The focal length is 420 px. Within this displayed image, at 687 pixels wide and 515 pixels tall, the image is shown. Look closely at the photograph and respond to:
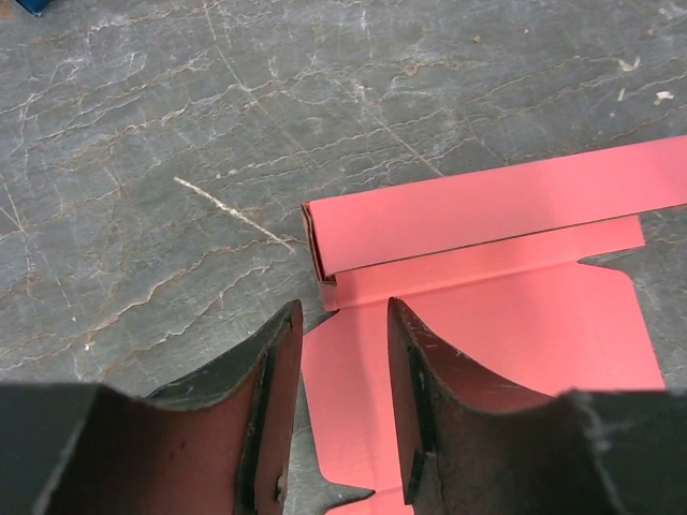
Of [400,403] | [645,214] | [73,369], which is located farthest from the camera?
[645,214]

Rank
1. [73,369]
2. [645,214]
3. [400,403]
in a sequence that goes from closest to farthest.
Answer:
[400,403], [73,369], [645,214]

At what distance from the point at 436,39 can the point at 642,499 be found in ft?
0.77

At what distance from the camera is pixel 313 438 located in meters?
0.18

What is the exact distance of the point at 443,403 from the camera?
0.07 meters

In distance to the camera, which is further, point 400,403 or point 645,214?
point 645,214

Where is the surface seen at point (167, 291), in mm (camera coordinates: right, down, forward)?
(-84, 15, 193)

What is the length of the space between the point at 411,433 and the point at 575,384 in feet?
0.44

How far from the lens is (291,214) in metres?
0.20

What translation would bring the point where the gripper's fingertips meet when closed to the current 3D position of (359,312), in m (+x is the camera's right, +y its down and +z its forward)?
(0.006, 0.005, 0.044)

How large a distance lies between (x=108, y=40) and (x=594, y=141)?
25.5cm

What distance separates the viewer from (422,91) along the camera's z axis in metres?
0.22

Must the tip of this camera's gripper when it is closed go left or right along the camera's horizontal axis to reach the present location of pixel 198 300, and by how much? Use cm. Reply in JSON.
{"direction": "left", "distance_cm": 6.8}

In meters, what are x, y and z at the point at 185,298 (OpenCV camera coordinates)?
(-0.076, 0.019, 0.193)

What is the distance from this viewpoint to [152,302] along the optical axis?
19.2cm

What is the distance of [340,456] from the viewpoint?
18.3cm

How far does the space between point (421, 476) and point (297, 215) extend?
0.14 meters

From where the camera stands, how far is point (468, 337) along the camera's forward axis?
0.19m

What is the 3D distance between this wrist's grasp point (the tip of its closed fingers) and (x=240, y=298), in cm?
6.5

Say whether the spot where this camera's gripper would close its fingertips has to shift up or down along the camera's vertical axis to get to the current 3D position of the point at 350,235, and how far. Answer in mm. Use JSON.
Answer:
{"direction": "up", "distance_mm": 26}

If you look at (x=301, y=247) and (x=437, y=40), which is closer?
(x=301, y=247)

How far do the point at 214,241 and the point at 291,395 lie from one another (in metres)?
0.10

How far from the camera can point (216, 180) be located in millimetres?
204

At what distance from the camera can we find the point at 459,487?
6.3cm

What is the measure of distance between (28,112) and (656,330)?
0.32 metres

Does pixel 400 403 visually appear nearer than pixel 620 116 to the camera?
Yes

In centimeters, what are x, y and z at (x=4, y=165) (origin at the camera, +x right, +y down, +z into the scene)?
(-16.7, -4.5, 20.2)
